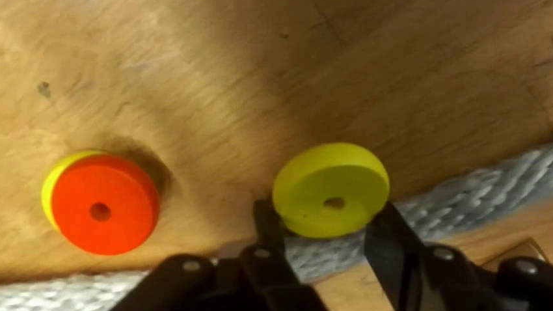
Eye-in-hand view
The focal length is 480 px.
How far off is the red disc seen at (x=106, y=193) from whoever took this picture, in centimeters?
That's 15.4 centimeters.
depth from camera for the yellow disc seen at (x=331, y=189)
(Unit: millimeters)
153 millimeters.
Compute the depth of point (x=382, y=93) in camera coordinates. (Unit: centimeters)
The depth is 16.3 centimeters.
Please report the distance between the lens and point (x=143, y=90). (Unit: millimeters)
The camera is 161 millimeters from point (x=143, y=90).
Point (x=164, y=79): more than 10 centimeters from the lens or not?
Yes.
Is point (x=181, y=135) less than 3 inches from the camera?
No.
